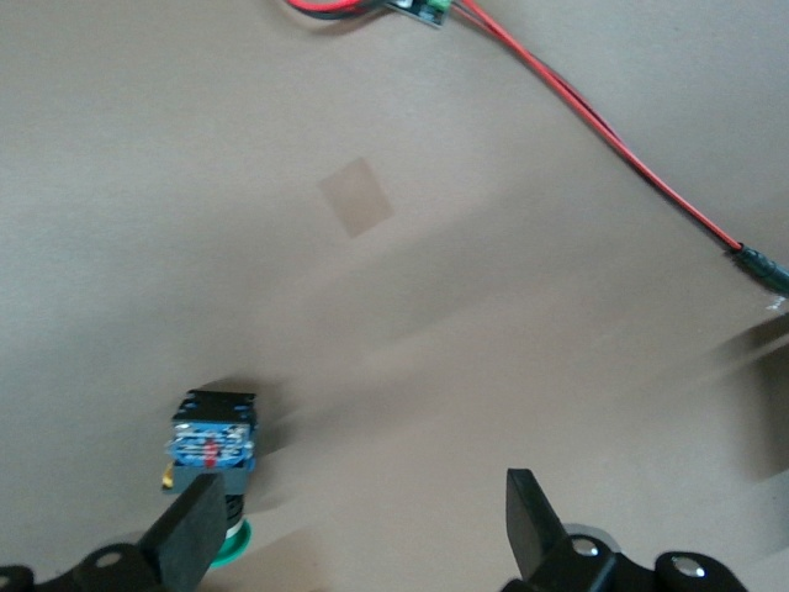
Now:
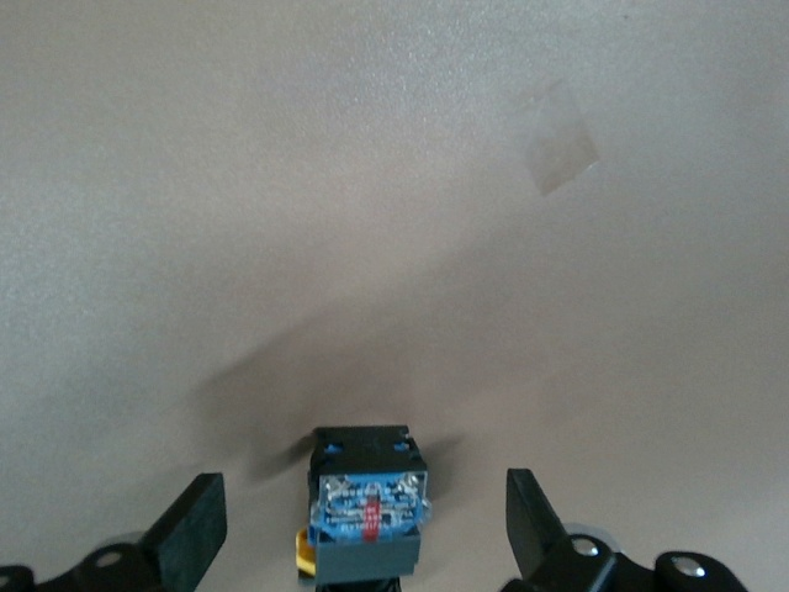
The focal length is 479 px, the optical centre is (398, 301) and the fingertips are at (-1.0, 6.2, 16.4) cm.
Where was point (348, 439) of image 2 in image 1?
[205, 399]
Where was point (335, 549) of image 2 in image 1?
[185, 471]
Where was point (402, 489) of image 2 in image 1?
[231, 435]
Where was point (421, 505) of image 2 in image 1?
[244, 446]
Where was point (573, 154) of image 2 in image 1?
[375, 210]
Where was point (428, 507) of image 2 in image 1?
[249, 448]
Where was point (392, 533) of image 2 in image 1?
[225, 464]
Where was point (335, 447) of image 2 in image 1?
[194, 404]
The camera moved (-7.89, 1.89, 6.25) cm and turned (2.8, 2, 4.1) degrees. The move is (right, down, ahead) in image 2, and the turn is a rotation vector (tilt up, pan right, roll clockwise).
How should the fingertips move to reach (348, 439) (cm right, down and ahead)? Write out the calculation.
In image 1: (205, 399)
Lens distortion: small
Corrected for the turn = (205, 399) rotated by (-2.8, -2, -4.1) degrees = (191, 440)
Shift in x = 191 − 348 = -157 px
Pixels from centre = 191 − 398 = -207 px
Depth = (focal length × move right − pixels from centre × move ahead) ÷ shift = (479 × (-7.89) − (-207) × 6.25) ÷ (-157) = (-3779.31 − (-1293.75)) ÷ (-157) = -2485.56 ÷ (-157) = 15.8 cm
Right of the camera = (x − centre x) × depth ÷ focal length = (348 − 398) × 15.8 ÷ 479 = -1.6 cm
Down from the camera = (y − centre y) × depth ÷ focal length = (439 − 301) × 15.8 ÷ 479 = 4.6 cm
From the fingertips = (right, down, depth) − fingertips = (-1.6, 4.6, 15.8) − (-1.0, 6.2, 16.4) = (-0.6, -1.6, -0.6) cm
Is that point where the fingertips would close? maybe
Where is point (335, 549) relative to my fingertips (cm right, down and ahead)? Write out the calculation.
In image 1: (185, 471)
Lens distortion: small
Corrected for the turn = (185, 471) rotated by (-2.8, -2, -4.1) degrees = (174, 517)
Shift in x = 174 − 335 = -161 px
Pixels from centre = 174 − 398 = -224 px
Depth = (focal length × move right − pixels from centre × move ahead) ÷ shift = (479 × (-7.89) − (-224) × 6.25) ÷ (-161) = (-3779.31 − (-1400)) ÷ (-161) = -2379.31 ÷ (-161) = 14.8 cm
Right of the camera = (x − centre x) × depth ÷ focal length = (335 − 398) × 14.8 ÷ 479 = -1.9 cm
Down from the camera = (y − centre y) × depth ÷ focal length = (549 − 301) × 14.8 ÷ 479 = 7.7 cm
From the fingertips = (right, down, depth) − fingertips = (-1.9, 7.7, 14.8) − (-1.0, 6.2, 16.4) = (-0.9, 1.5, -1.6) cm
Is that point where the fingertips would close? maybe
